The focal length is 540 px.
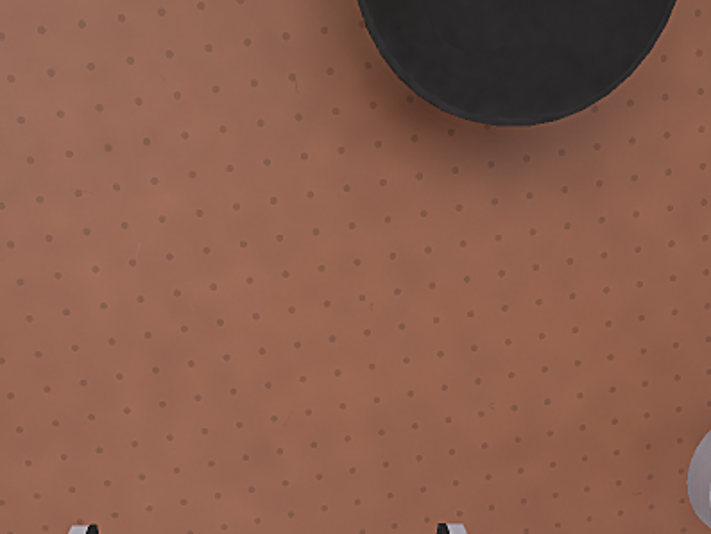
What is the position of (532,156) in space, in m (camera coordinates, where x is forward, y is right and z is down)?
(0.334, 0.098, -0.061)

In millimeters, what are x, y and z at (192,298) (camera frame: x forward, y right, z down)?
(299, -94, 18)

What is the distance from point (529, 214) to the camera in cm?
33.6

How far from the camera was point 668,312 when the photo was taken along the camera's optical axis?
358 mm

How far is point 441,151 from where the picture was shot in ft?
1.060

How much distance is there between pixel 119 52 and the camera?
0.284 metres

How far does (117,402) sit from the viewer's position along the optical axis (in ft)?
0.963

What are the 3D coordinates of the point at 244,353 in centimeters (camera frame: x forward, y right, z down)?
(30.7, -6.6, 5.1)

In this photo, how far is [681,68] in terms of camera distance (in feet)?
1.142

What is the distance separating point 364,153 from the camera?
12.37 inches

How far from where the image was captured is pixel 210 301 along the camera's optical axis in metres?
0.301

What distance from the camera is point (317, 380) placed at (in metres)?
0.317
